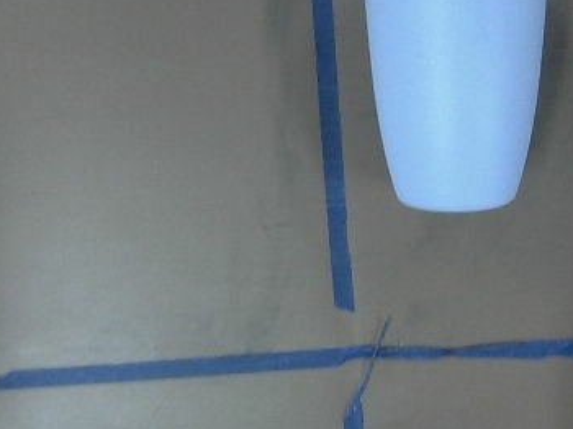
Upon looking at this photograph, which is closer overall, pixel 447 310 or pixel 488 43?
pixel 488 43

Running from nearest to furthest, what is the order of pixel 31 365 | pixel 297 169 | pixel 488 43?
pixel 488 43 < pixel 297 169 < pixel 31 365

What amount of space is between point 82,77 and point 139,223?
0.247ft

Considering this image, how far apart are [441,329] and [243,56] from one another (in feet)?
0.546

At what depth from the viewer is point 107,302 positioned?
388 millimetres

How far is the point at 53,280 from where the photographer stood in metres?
0.389

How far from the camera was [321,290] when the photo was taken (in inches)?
14.97

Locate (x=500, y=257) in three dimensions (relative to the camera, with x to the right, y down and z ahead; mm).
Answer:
(106, 22, 371)

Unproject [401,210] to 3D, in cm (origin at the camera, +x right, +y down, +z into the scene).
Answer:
(5.7, -0.2, 37.1)

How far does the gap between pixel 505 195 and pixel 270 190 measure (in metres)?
0.115

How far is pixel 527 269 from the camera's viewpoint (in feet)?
1.217

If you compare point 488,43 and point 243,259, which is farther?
point 243,259

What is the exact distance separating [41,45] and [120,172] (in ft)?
0.232

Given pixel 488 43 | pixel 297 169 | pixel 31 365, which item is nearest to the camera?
pixel 488 43

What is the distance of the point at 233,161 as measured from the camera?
37.3 centimetres

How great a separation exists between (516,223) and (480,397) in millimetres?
91

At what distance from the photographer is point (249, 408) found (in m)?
0.393

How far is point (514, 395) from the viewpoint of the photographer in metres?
0.382

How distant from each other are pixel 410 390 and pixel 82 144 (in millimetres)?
204

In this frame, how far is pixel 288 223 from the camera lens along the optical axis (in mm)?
376

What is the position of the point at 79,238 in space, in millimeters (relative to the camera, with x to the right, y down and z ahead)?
(-102, 12, 384)

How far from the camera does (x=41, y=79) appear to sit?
373 mm
